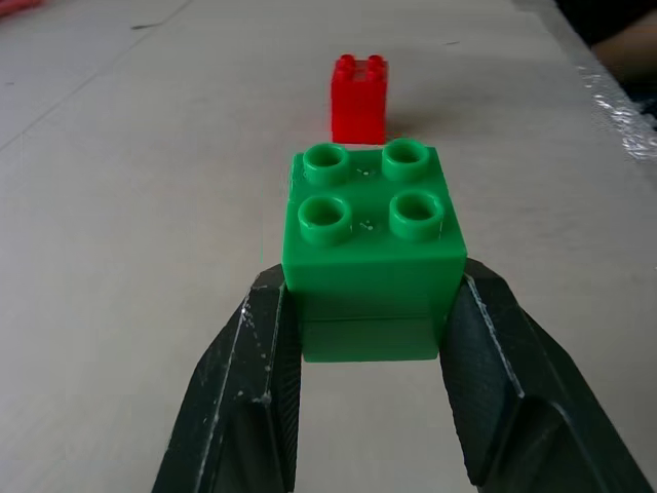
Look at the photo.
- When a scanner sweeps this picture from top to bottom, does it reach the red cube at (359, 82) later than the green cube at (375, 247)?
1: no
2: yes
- 1: no
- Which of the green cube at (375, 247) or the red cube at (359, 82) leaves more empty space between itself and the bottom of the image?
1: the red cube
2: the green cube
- 1: the red cube
